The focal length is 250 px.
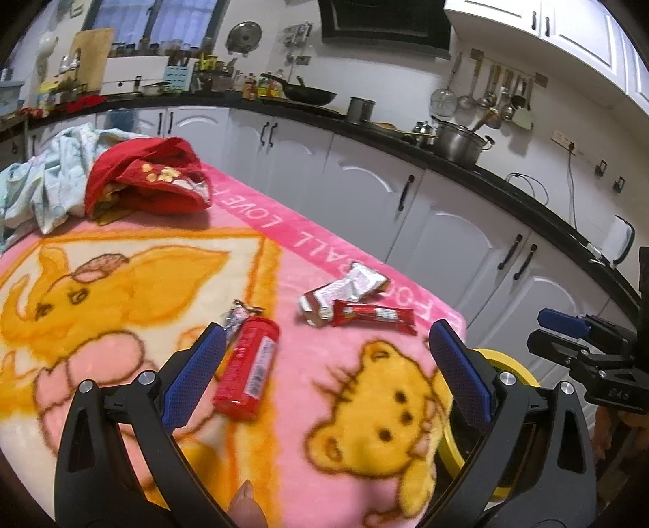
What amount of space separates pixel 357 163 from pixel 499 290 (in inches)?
26.07

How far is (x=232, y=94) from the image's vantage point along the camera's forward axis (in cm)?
139.1

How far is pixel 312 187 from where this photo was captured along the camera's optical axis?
1.039 meters

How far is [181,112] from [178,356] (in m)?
1.478

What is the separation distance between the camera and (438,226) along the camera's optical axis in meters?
0.740

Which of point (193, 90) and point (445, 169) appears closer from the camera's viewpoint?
point (445, 169)

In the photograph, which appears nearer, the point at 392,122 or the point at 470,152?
the point at 470,152

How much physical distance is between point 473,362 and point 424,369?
18.8cm

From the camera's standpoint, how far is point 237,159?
134.2 cm

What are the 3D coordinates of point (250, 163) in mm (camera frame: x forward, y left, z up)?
(1267, 404, 520)

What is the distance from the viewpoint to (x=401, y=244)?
847 mm

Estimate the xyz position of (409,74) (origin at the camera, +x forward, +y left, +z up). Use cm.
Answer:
(107.0, -47.7, 103.0)

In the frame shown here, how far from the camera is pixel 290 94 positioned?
1.141 m

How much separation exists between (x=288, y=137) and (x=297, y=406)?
1112 mm

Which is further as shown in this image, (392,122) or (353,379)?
(392,122)

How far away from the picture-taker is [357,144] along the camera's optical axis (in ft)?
2.770

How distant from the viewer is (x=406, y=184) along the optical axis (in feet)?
2.517

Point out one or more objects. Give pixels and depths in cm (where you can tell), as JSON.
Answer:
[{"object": "crumpled foil wrapper", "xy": [238, 316], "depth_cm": 21.9}, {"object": "white-silver wrapper", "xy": [347, 288], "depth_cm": 28.4}, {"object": "pale blue cloth", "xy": [44, 182]}, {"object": "red cloth", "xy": [149, 182], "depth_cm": 27.2}, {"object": "pink cartoon blanket", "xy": [121, 293], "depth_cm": 20.0}, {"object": "red tube-shaped packet", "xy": [248, 374], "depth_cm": 16.2}]
